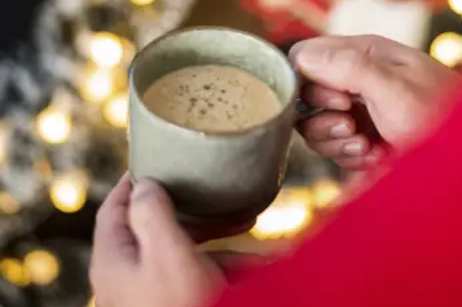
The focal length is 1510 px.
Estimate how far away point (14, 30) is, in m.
1.246
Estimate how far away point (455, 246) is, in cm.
63.0
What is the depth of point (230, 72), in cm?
82.8
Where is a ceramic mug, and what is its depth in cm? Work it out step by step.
Position in the image: (214, 155)
Edges: (200, 28), (222, 224)
Apparent size = √((222 − 200)² + (224 − 28)²) = 197 px
True size ≈ 10.2 cm
Distance = focal length × true size / apparent size = 1510 × 10.2 / 197 = 78.2 cm
